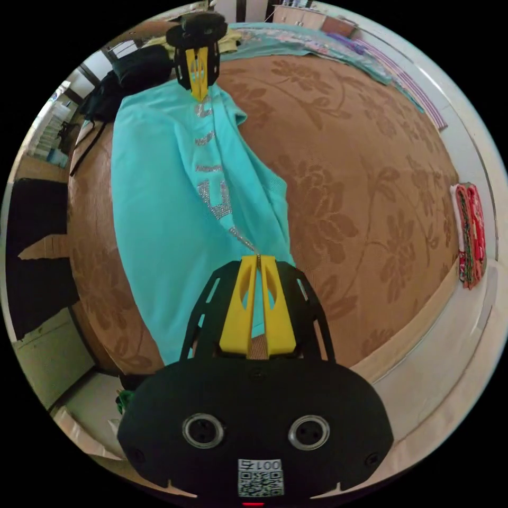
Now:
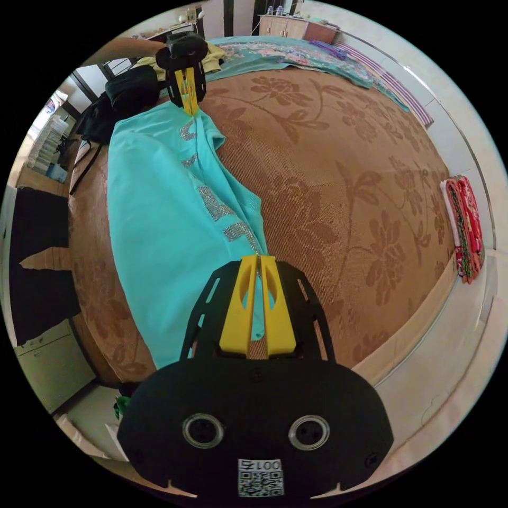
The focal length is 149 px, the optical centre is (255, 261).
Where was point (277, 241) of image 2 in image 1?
[299, 230]
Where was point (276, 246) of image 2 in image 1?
[298, 235]
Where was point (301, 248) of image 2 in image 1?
[323, 239]
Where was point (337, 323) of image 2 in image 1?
[350, 317]
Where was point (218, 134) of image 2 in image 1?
[240, 111]
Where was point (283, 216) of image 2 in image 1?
[306, 204]
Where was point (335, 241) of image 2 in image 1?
[355, 234]
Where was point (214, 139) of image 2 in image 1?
[236, 115]
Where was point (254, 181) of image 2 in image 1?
[277, 165]
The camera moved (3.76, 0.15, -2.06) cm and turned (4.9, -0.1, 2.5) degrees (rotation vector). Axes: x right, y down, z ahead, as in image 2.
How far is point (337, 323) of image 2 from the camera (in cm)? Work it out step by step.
In image 1: (350, 317)
Lens distortion: too large to triangulate
Depth by eye ≈ 30.4 cm
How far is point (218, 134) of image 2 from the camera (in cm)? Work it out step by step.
In image 1: (240, 111)
Lens distortion: too large to triangulate
Depth by eye ≈ 25.7 cm
